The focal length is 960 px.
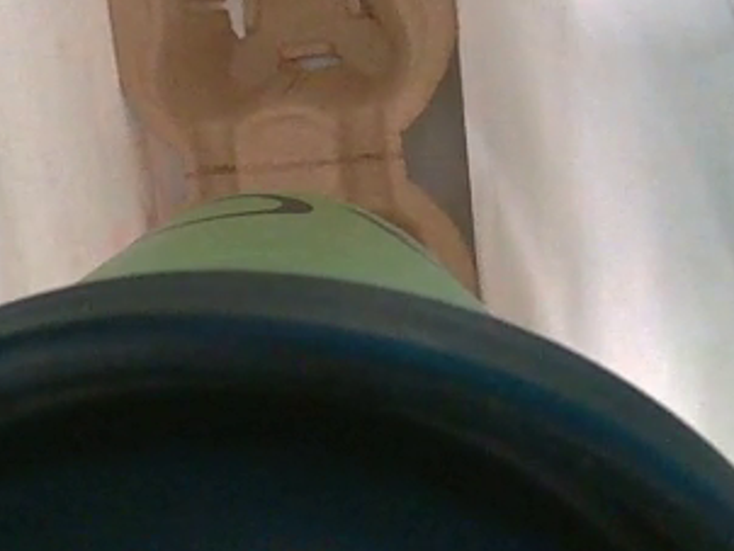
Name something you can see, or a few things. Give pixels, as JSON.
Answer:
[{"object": "black-lidded olive-green paper cup", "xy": [270, 251]}]

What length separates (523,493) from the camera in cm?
6.6

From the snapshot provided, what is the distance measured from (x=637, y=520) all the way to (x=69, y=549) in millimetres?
37

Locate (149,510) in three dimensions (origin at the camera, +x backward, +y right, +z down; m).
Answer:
(-0.057, -0.013, 0.014)

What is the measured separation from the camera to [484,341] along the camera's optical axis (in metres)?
0.07

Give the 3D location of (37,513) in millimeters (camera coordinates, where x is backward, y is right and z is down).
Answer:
(-58, -21, 15)

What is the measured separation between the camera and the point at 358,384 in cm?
6.2

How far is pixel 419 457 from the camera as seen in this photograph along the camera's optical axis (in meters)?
0.07

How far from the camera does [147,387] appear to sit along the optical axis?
0.06m

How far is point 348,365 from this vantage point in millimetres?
62

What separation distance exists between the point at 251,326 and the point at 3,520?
0.065 feet

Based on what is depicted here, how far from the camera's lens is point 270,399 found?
2.45 inches

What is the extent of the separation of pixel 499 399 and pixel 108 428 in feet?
0.08

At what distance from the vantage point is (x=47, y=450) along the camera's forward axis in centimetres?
6.1
